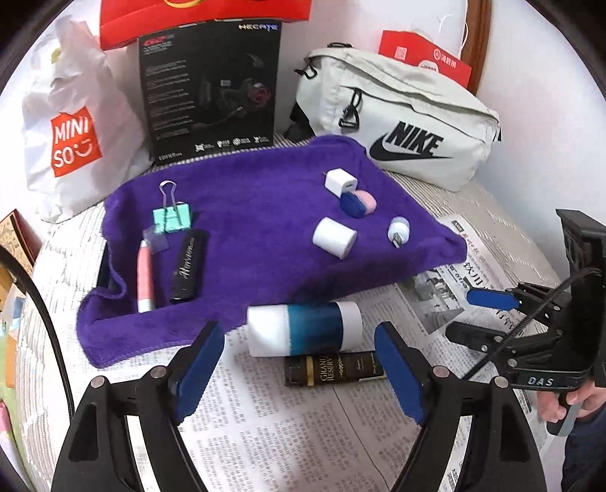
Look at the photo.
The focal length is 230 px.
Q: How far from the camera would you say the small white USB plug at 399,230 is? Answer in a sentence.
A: The distance between the camera and the small white USB plug at 399,230 comes out to 22.4cm.
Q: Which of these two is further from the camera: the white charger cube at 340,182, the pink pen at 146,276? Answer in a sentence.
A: Looking at the white charger cube at 340,182 and the pink pen at 146,276, the one further back is the white charger cube.
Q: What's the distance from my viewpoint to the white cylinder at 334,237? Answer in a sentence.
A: From the lens, the white cylinder at 334,237 is about 20.0cm away.
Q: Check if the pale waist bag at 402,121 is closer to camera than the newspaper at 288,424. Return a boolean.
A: False
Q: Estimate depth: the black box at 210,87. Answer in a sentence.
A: The camera sees the black box at 210,87 at a depth of 25.2cm.
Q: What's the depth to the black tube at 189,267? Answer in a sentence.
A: The black tube at 189,267 is at a depth of 18.4cm.
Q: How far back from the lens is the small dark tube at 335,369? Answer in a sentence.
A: In camera coordinates, the small dark tube at 335,369 has a depth of 14.8cm.
